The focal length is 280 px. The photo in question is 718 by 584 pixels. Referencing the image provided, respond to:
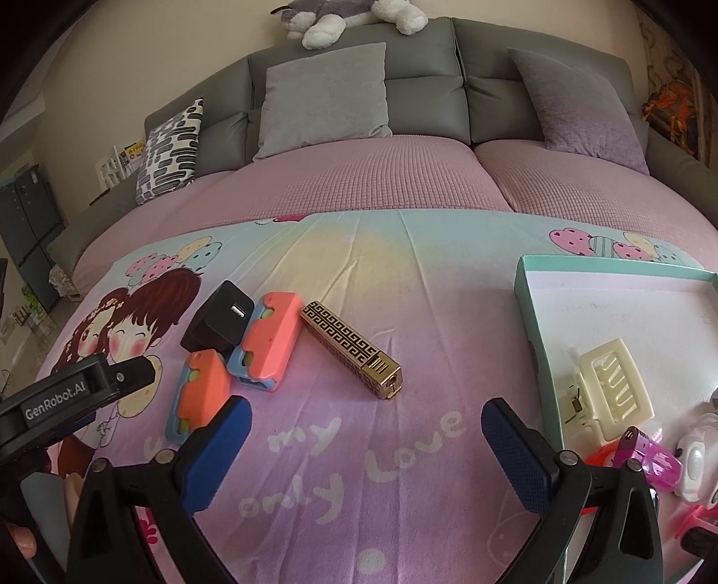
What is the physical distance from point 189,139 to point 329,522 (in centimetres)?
118.4

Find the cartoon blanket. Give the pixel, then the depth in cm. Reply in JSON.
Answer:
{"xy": [359, 449], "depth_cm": 13.1}

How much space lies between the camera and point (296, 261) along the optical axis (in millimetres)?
247

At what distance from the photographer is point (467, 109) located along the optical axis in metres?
0.634

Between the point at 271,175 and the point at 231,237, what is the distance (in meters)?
0.273

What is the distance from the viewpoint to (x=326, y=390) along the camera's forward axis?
158 millimetres

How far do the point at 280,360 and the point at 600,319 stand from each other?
22.3cm

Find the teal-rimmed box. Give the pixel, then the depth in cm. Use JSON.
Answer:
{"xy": [525, 288], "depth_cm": 14.9}

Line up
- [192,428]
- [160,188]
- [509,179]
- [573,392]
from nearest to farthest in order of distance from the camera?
[573,392], [192,428], [509,179], [160,188]

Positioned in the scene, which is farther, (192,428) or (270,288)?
(270,288)

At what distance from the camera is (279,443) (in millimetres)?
139

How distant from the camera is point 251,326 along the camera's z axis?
179mm

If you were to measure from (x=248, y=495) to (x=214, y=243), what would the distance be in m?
0.309

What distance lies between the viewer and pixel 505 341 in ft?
0.513

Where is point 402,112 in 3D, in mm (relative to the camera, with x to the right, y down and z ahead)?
(112, -593, 637)

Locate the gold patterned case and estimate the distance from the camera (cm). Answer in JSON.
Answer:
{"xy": [350, 348], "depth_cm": 15.3}

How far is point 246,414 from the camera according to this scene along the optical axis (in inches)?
3.94

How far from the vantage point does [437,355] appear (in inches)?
6.31

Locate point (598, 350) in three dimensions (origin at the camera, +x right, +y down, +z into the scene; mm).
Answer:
(125, 18, 107)

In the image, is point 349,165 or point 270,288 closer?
point 270,288
